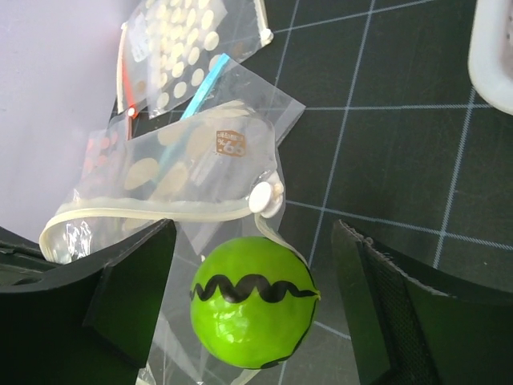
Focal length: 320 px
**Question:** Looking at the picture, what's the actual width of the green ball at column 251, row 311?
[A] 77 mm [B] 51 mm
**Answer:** [A]

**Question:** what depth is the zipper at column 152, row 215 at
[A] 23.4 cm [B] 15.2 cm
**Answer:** [B]

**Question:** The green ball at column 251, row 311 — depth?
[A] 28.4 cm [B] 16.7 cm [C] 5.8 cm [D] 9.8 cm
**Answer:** [B]

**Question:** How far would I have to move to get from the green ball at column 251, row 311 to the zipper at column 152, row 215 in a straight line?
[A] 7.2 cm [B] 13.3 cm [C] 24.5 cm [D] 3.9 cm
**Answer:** [A]

